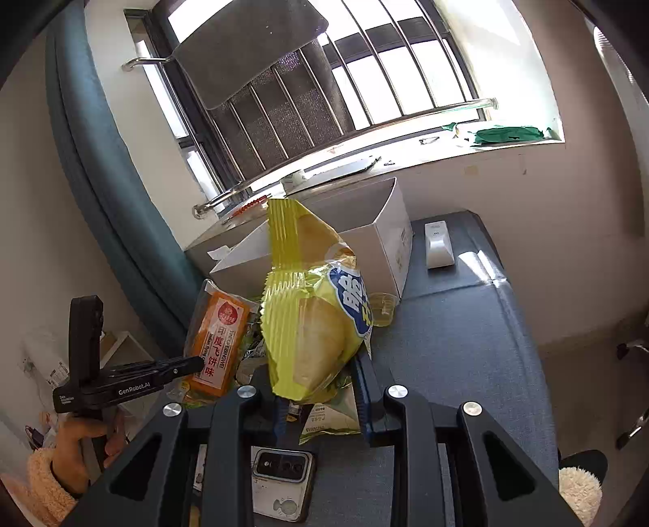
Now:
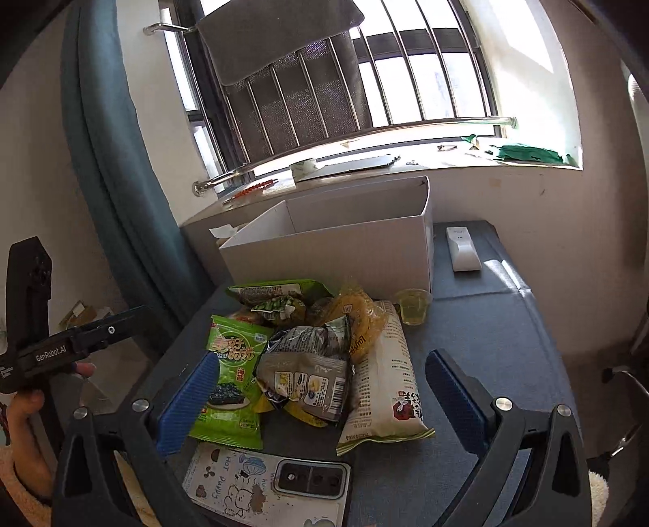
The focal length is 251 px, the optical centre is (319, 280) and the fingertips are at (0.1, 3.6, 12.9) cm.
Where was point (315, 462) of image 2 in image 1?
[285, 451]
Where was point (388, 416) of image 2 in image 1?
[340, 411]
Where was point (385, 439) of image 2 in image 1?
[339, 431]
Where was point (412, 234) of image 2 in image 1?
[370, 242]
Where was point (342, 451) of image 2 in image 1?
[303, 441]
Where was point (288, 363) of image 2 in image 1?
[259, 367]
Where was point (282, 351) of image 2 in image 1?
[254, 357]
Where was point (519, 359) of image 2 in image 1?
[485, 352]
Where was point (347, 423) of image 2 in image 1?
[308, 417]
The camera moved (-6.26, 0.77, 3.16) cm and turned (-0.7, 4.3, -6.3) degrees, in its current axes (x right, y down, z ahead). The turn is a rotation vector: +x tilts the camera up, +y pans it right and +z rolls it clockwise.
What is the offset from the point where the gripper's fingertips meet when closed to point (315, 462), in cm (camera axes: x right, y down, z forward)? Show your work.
Same point in image 1: (285, 451)
Lens distortion: too large to triangulate
Estimated depth: about 16.8 cm
Right of the camera: about -0.3 cm
Down from the camera: about 15.2 cm
Offset = (right, down, depth) - fingertips = (-0.3, 15.2, 16.8) - (0.1, 3.6, 12.9) = (-0.4, 11.6, 3.9) cm
Would the fingertips close on that exact spot? no
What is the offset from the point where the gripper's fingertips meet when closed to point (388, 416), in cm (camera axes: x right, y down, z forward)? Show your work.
Same point in image 1: (340, 411)
Lens distortion: too large to triangulate
Estimated depth: about 16.6 cm
Right of the camera: about 5.3 cm
Down from the camera: about 10.4 cm
Offset = (right, down, depth) - fingertips = (5.3, 10.4, 16.6) - (0.1, 3.6, 12.9) = (5.2, 6.8, 3.7) cm
Would the fingertips close on that exact spot? no
